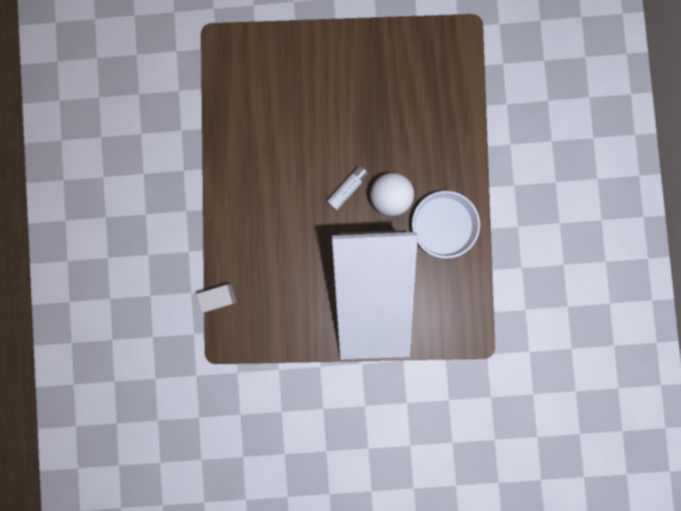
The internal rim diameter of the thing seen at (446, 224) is 6.4 cm.
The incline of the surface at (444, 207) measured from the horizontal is 0°.
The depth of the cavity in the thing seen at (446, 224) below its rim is 1.3 cm.
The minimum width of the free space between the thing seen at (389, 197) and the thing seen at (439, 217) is 0.7 cm.
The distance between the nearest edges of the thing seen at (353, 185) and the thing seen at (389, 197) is 1.3 cm.
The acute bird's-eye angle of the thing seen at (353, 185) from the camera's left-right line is 48°.
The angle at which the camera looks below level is 87°.
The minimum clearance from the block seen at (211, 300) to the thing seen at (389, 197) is 16.8 cm.
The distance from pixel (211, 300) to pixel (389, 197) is 20.5 cm.
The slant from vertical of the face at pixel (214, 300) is 90°.
